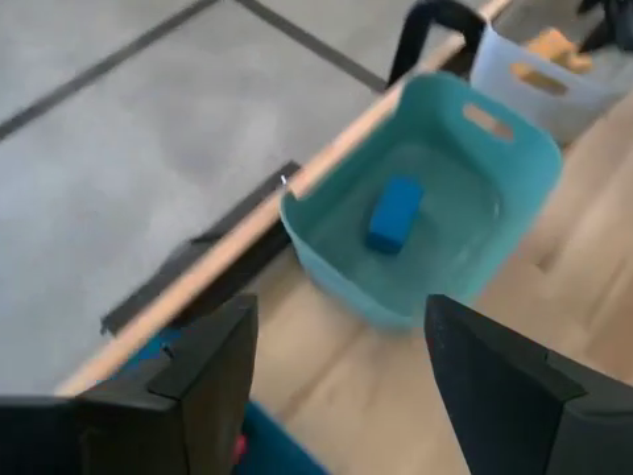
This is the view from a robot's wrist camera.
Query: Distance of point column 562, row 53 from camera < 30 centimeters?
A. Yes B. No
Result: B. No
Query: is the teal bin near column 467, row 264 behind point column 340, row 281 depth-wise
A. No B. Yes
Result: B. Yes
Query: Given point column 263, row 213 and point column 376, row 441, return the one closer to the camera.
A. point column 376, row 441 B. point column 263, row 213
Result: A. point column 376, row 441
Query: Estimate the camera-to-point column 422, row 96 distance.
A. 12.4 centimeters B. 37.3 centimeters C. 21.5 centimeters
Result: B. 37.3 centimeters
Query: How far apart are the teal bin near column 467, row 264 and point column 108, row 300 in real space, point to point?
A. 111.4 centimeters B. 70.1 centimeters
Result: A. 111.4 centimeters
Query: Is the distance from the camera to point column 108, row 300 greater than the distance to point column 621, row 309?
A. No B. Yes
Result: B. Yes
